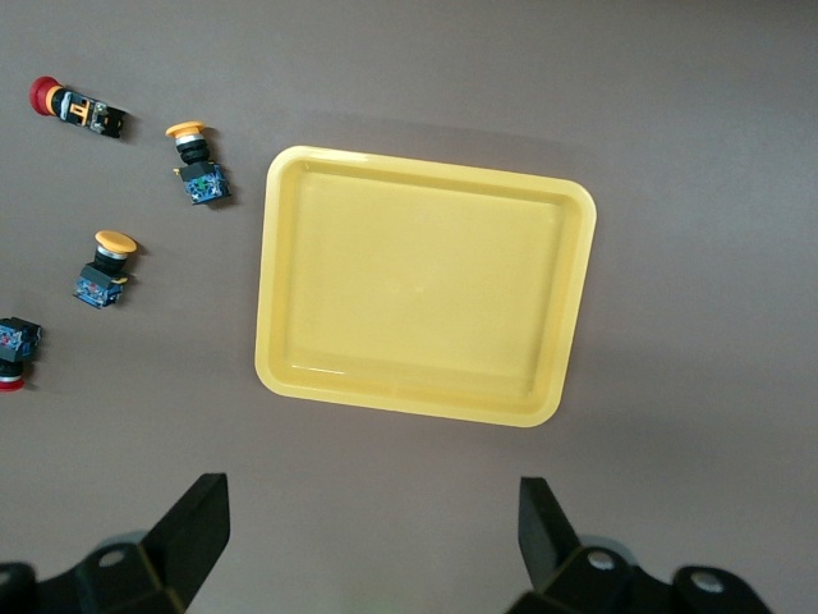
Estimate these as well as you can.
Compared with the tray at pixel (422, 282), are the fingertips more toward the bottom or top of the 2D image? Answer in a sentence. The fingertips are closer to the bottom edge than the tray at pixel (422, 282).
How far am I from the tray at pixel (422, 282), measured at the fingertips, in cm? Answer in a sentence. Distance from the claw tips to the tray at pixel (422, 282) is estimated at 39 centimetres.
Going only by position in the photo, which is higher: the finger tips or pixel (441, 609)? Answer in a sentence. In the photo, the finger tips appear higher than pixel (441, 609).
